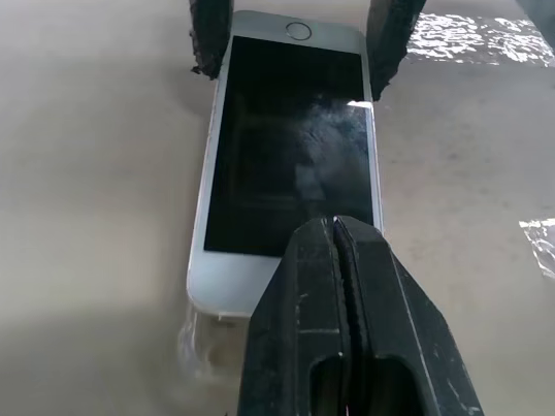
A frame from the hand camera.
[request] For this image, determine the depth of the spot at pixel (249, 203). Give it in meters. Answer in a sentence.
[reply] The spot at pixel (249, 203) lies at roughly 0.119 meters from the camera.
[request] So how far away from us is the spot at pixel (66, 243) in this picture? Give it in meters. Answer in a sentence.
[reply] The camera is separated from the spot at pixel (66, 243) by 0.123 meters.
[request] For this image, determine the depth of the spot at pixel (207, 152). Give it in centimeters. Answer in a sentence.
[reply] The spot at pixel (207, 152) lies at roughly 12.9 centimeters from the camera.
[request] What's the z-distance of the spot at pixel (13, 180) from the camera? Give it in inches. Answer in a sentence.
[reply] The camera sees the spot at pixel (13, 180) at a depth of 5.3 inches.
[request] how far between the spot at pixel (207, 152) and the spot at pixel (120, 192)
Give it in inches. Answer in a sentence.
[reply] The estimated distance from the spot at pixel (120, 192) to the spot at pixel (207, 152) is 1.3 inches.
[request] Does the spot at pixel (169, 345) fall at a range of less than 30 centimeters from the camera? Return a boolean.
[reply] True
